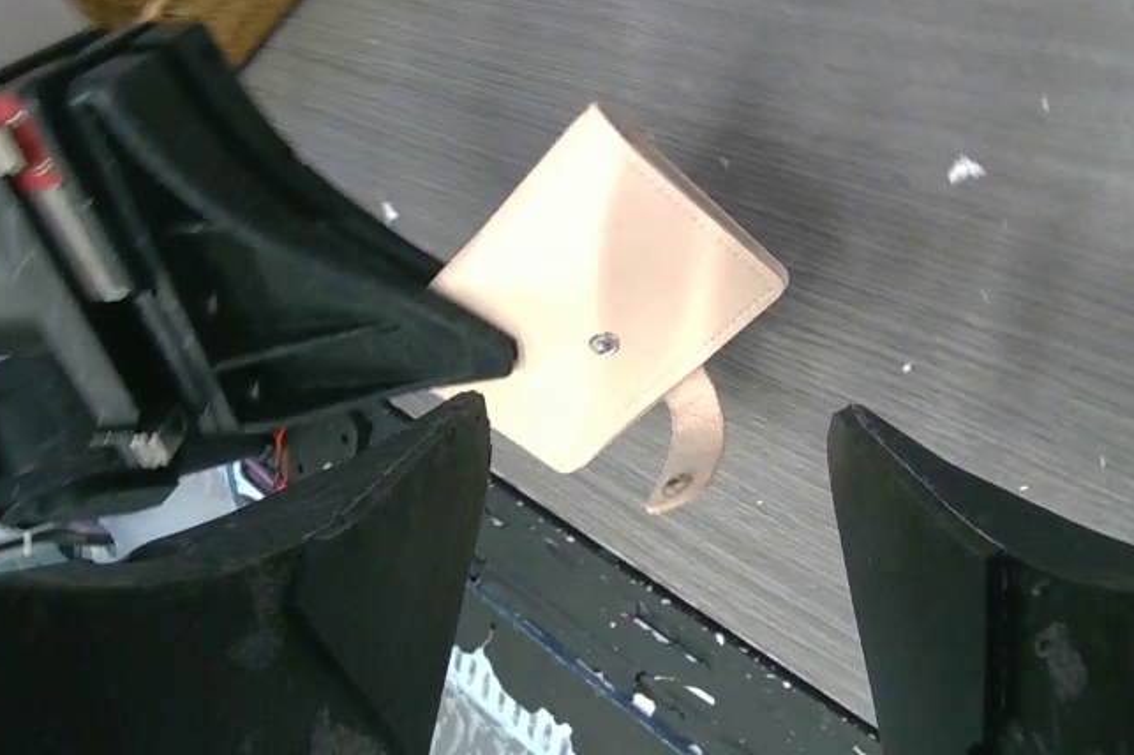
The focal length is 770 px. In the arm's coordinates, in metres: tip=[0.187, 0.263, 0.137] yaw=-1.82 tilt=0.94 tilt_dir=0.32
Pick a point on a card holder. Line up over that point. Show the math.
Card holder: at (612, 307)
Going straight down, the gripper lands at: (890, 348)
Error right in the image ≈ -0.055 m
Error up in the image ≈ 0.015 m
Image right, in the arm's axes = (cos(yaw), sin(yaw)) = (cos(-1.82), sin(-1.82)) = (-0.247, -0.969)
Image up, in the arm's axes = (-sin(yaw), cos(yaw)) = (0.969, -0.247)
Move = error right × image right + error up × image up = -0.055 × (-0.247, -0.969) + 0.015 × (0.969, -0.247) = (0.028, 0.050) m
Goal = tip + move = (0.187, 0.263) + (0.028, 0.050) = (0.215, 0.313) m
Distance to move = √(0.028² + 0.050²) = 0.057 m
Already lined up (within 0.02 m)? 0.057 ≥ 0.02, so no
